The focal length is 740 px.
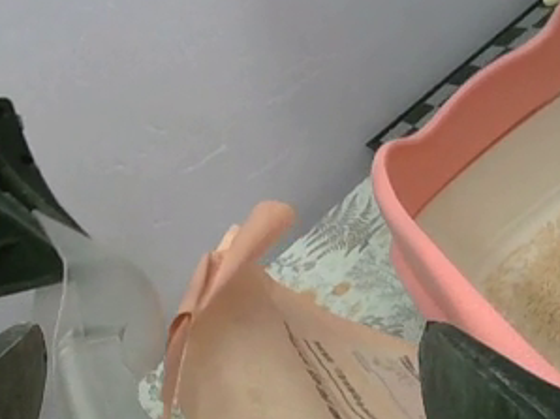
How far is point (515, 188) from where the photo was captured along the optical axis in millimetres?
636

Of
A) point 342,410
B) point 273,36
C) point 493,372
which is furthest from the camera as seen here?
point 273,36

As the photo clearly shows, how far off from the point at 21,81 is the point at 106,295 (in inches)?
23.70

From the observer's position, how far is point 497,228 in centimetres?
64.3

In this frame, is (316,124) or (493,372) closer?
(493,372)

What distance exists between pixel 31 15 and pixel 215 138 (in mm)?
244

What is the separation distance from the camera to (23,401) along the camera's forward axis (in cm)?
12.9

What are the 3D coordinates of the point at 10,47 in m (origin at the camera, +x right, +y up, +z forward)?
(-0.289, 0.173, 0.782)

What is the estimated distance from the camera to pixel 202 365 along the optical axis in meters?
0.31

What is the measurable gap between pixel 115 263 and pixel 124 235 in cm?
61.4

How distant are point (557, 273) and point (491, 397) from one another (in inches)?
20.20

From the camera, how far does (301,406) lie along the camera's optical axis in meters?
0.33

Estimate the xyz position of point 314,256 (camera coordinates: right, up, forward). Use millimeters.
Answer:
(39, -54, 851)

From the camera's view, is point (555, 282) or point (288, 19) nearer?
point (555, 282)

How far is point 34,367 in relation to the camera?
0.445ft

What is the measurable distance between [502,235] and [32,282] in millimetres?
436

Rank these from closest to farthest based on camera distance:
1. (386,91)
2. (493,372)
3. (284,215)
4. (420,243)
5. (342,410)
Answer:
(493,372) < (342,410) < (284,215) < (420,243) < (386,91)

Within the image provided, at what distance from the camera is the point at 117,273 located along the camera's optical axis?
0.27 m

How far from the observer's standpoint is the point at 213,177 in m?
0.89

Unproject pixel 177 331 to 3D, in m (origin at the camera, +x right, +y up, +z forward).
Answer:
(-0.042, -0.051, 0.302)

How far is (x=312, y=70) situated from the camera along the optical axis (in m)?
0.89

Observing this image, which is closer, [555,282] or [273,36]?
[555,282]

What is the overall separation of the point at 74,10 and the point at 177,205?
25.0 cm
